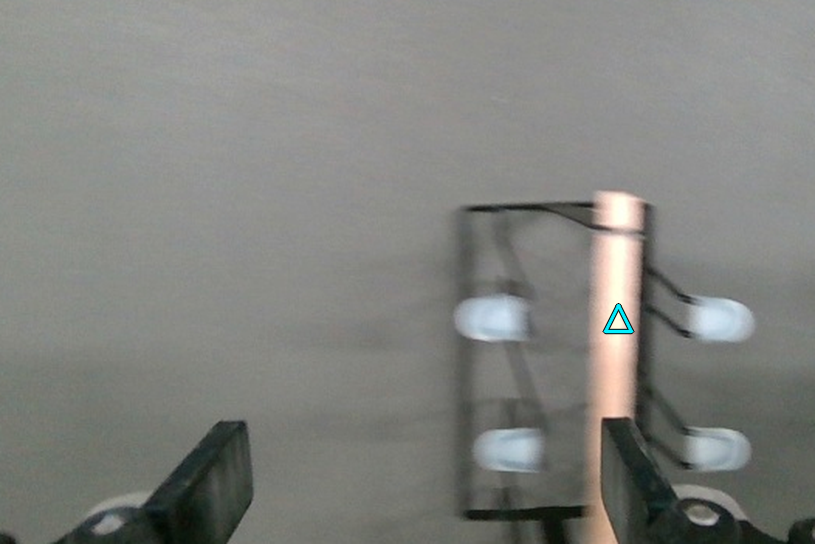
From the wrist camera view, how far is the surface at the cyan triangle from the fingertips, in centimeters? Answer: 12.3
